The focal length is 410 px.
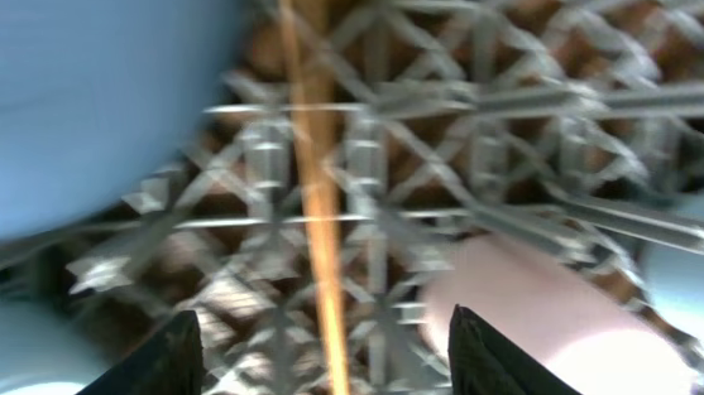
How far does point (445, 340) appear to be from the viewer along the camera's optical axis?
194 mm

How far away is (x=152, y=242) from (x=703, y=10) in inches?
11.52

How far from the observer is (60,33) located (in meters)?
0.10

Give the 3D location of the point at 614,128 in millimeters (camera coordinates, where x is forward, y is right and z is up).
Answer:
(228, 142, 38)

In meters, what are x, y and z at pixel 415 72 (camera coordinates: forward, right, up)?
(0.207, 0.031, 0.063)

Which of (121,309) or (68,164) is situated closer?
(68,164)

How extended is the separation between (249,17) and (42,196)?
12.5 centimetres

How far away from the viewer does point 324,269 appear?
219mm

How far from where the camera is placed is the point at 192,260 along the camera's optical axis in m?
0.21

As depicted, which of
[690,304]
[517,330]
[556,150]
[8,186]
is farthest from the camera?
[556,150]

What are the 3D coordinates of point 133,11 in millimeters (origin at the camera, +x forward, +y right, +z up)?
(115, -64, 54)

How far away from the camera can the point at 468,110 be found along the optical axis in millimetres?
214

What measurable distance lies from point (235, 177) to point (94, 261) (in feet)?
0.28

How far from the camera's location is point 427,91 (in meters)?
0.21

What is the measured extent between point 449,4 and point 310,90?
0.263 feet

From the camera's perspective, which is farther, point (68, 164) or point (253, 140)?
point (253, 140)

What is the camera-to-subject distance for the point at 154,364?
67 millimetres

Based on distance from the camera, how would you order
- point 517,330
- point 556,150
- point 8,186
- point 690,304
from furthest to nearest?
point 556,150, point 690,304, point 517,330, point 8,186

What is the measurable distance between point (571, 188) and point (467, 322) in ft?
0.56

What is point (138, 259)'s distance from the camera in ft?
0.45

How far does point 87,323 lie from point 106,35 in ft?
0.53

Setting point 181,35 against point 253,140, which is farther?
point 253,140

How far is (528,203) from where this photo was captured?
22.9 centimetres
